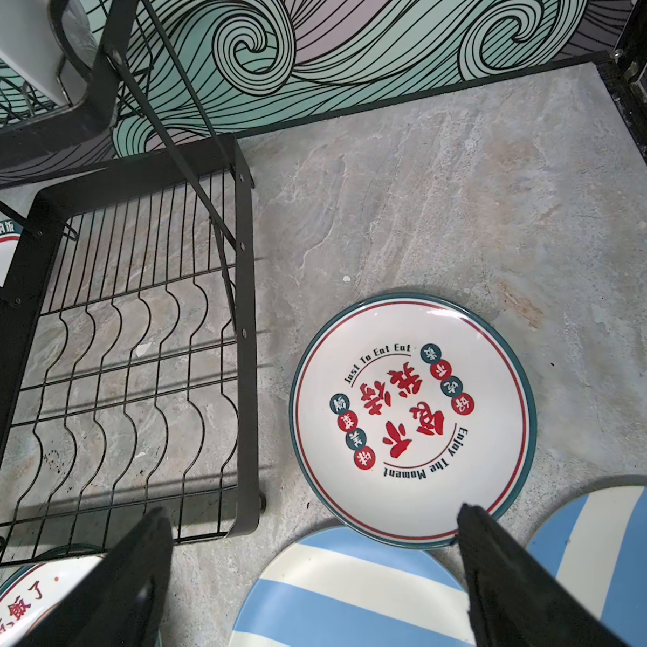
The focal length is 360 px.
Prompt: Forward distance along the approach axis, fingertips to the striped plate near (346,589)? No need to be exact. Reply in plain English.
Response: I'd say 10 centimeters.

Prompt: How far does the striped plate near (346,589) sit to either side of the jaws? No need to be exact. Reply in plain English.
Response: 3 centimeters right, approximately.

Prompt: Determine, in the wrist camera frame, whether the TCP must shift up or down to point straight at the striped plate near (346,589). Reply in plain English.
Response: Move the hand down.

